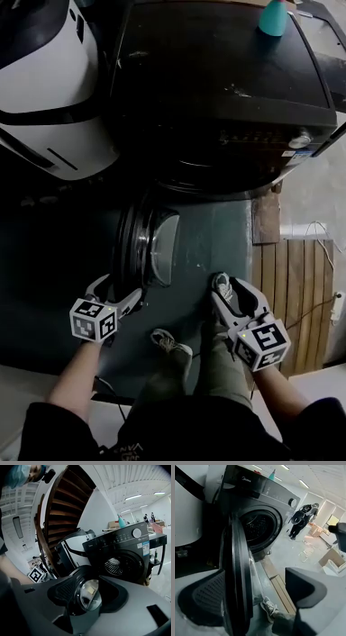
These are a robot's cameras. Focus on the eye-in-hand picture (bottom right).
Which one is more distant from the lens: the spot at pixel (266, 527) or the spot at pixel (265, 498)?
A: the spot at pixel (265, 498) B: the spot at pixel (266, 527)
B: the spot at pixel (266, 527)
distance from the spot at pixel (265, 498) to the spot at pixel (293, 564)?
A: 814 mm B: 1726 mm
B: 1726 mm
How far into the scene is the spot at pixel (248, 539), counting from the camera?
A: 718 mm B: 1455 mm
A: 718 mm
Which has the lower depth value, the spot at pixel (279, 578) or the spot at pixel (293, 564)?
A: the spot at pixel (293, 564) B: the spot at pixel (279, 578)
B: the spot at pixel (279, 578)
